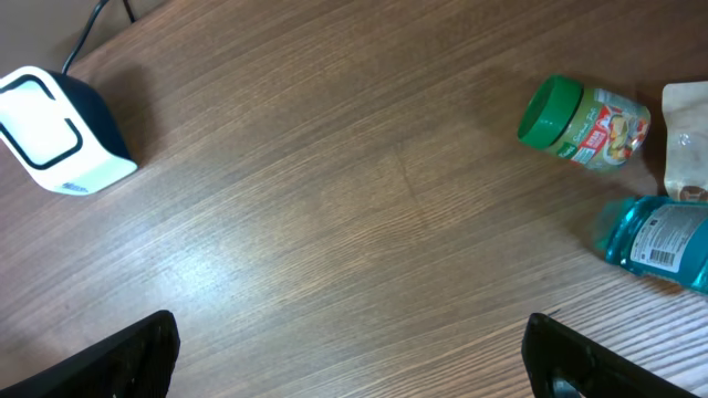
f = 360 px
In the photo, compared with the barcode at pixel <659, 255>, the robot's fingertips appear lower.
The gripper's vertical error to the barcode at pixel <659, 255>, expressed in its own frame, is 9.1 centimeters down.
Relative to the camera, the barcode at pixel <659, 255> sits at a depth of 28.7 centimeters.
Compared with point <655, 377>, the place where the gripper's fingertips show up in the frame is higher.
